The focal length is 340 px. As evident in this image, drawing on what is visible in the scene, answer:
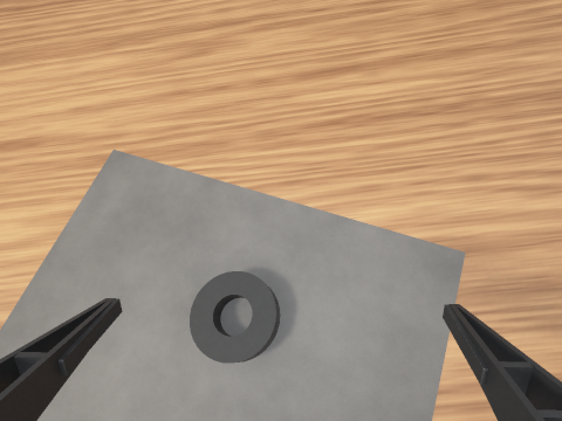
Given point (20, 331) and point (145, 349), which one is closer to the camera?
point (145, 349)

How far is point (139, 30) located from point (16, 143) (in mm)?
198

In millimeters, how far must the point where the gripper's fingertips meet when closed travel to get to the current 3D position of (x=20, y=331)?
320

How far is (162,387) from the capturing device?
283 millimetres

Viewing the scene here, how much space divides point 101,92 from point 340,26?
293 millimetres

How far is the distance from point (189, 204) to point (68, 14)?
355 millimetres

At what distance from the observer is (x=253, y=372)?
0.904 feet

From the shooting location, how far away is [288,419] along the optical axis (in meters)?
0.26

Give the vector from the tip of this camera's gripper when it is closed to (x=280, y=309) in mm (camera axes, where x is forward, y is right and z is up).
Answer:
(178, 0, -52)

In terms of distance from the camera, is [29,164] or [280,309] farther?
[29,164]

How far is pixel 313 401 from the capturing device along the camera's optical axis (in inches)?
10.24

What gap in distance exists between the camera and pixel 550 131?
310 millimetres

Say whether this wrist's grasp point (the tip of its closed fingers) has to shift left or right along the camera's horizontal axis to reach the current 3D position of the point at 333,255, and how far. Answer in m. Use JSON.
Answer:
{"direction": "right", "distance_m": 0.046}

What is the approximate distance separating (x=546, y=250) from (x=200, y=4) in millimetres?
480

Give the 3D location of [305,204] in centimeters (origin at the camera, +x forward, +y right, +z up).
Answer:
(32.4, 2.3, 0.6)

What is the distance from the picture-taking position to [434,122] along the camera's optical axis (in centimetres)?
33.5

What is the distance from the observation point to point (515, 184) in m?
0.30

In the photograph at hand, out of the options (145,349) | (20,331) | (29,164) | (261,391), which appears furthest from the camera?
(29,164)

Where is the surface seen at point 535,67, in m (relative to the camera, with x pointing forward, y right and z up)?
(0.340, 0.266, 0.149)

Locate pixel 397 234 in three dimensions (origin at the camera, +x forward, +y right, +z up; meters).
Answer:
(0.298, 0.104, -0.021)

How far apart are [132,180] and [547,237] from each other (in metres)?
0.39

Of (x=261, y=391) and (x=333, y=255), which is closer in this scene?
(x=261, y=391)

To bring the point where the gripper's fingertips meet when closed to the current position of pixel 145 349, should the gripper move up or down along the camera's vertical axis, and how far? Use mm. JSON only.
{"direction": "down", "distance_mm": 85}

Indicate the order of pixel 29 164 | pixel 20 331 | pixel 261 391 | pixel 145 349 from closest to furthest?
pixel 261 391
pixel 145 349
pixel 20 331
pixel 29 164

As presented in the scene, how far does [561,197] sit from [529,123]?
0.08m

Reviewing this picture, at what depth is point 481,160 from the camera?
0.31 meters

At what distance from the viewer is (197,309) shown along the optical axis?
0.28 meters
